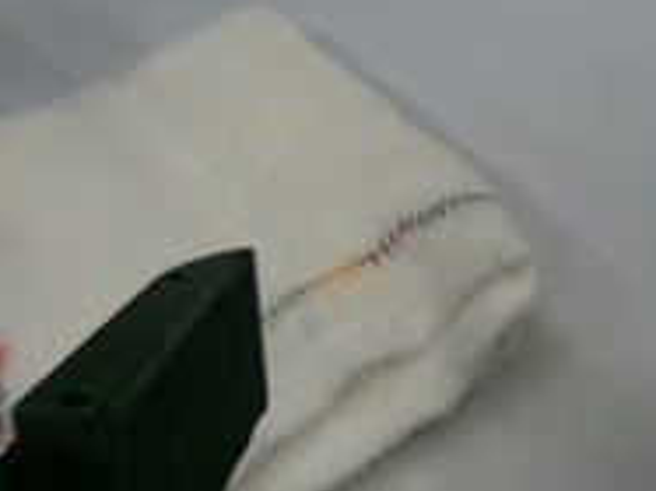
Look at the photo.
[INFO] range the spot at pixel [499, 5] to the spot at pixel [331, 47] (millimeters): 53
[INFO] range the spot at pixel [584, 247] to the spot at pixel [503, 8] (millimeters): 91
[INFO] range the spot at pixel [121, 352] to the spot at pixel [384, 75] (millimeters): 160
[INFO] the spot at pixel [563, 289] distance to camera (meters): 0.165
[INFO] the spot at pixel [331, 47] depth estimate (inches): 9.3
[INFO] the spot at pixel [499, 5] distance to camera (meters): 0.227
